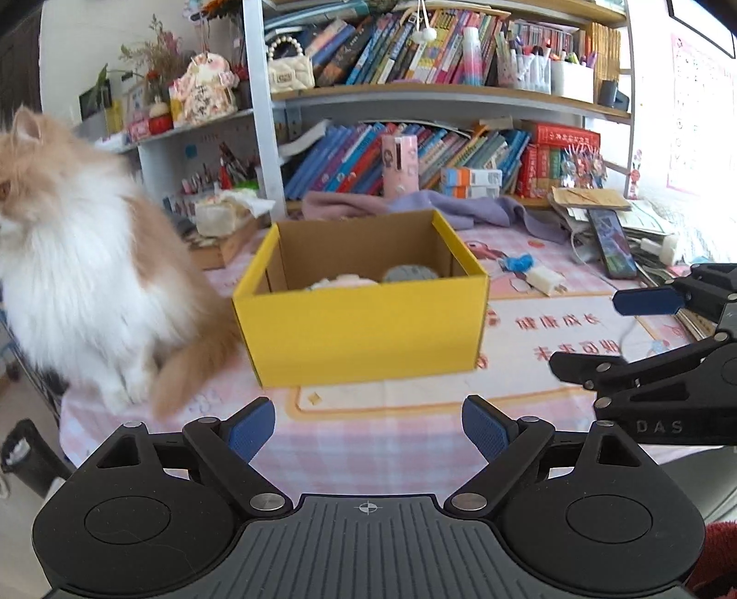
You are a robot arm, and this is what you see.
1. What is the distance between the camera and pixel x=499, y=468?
6.9 centimetres.
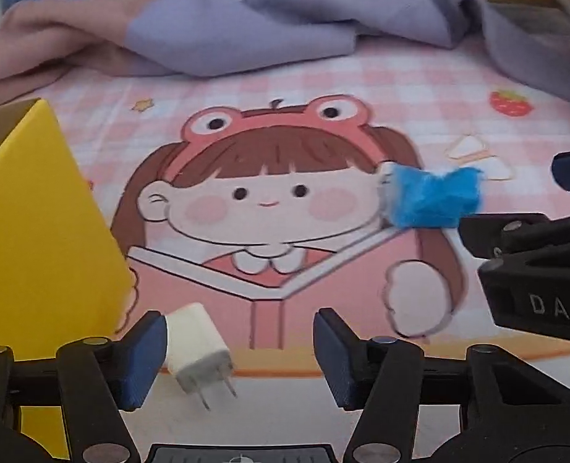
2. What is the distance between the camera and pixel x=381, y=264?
23.9 centimetres.
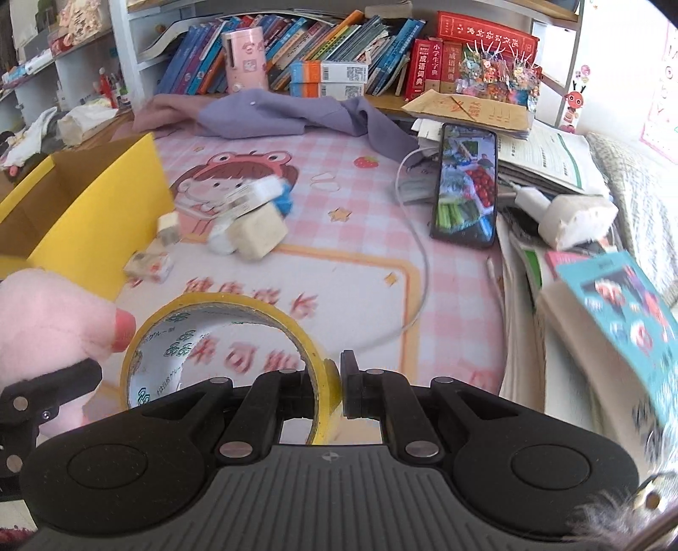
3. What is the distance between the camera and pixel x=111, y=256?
28.2 centimetres.
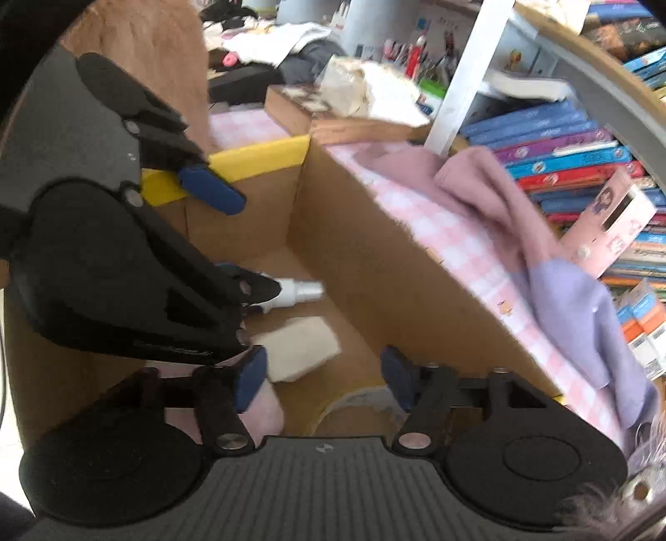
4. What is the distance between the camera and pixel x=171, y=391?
7.6 centimetres.
